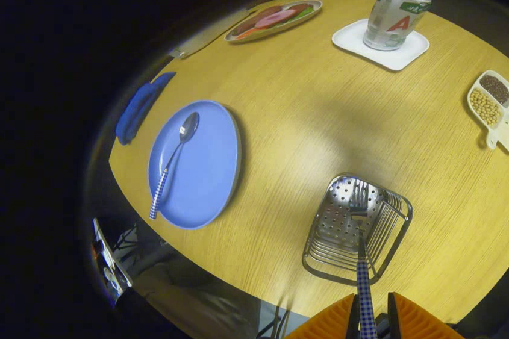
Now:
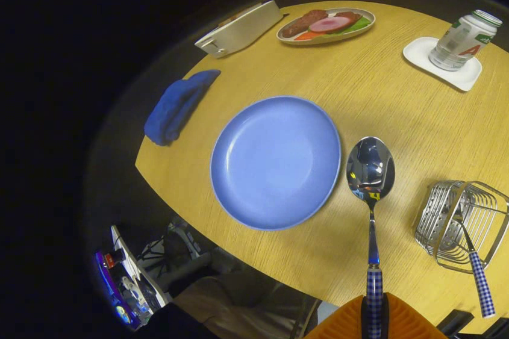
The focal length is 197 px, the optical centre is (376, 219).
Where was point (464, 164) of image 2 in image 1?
[380, 154]
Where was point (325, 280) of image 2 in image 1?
[240, 272]
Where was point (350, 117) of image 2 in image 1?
[257, 110]
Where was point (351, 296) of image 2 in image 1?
[267, 294]
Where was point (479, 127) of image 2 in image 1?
[408, 110]
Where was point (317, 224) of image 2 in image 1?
[226, 222]
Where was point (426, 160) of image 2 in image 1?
[332, 151]
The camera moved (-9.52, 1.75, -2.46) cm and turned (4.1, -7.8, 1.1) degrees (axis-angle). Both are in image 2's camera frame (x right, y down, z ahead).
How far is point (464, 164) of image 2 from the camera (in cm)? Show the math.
In image 1: (380, 154)
Lens distortion: too large to triangulate
Estimated depth: about 26.5 cm
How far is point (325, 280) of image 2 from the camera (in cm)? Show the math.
In image 1: (240, 272)
Lens distortion: too large to triangulate
Estimated depth: about 28.5 cm
